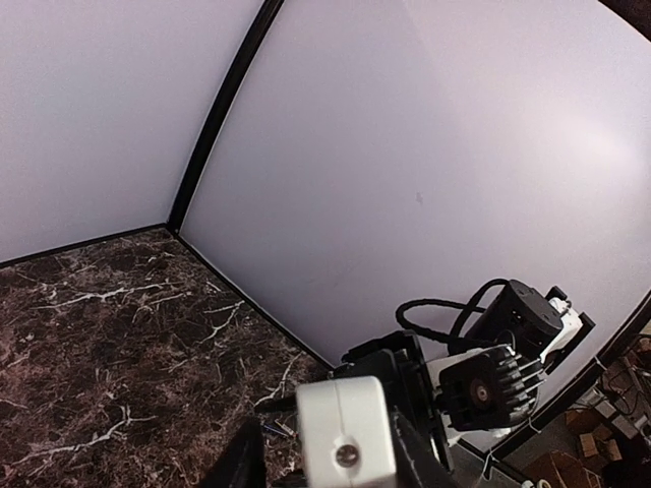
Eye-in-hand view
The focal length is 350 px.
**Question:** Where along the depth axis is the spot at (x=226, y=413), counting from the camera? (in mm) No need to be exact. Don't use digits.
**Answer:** five hundred nine millimetres

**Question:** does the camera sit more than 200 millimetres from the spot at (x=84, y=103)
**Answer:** yes

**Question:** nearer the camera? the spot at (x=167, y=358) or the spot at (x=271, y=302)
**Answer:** the spot at (x=167, y=358)

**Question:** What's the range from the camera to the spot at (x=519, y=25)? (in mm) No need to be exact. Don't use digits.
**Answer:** four hundred eighty-one millimetres

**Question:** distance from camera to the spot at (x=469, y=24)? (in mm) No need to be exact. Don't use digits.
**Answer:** five hundred twenty-three millimetres

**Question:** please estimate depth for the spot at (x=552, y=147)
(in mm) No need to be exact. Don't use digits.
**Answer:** five hundred eleven millimetres

